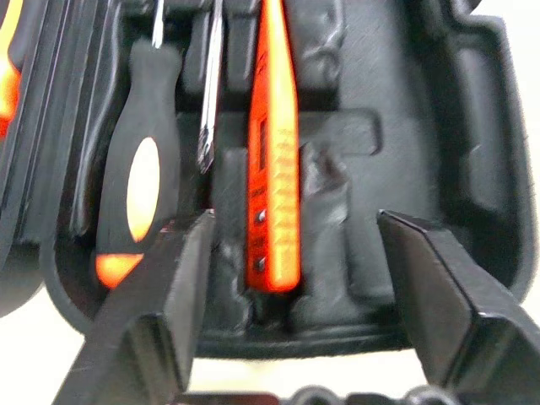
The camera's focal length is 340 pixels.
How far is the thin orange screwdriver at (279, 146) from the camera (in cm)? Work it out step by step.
Real span ≈ 1.7 cm
Opposite edges: (248, 146), (299, 146)
Span in pixels = 299 - 248 = 51 px
Distance from the camera = focal length × real span / span in pixels = 340 × 1.7 / 51 = 11.3 cm
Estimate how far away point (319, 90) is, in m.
0.12
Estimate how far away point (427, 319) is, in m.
0.07
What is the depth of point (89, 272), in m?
0.10
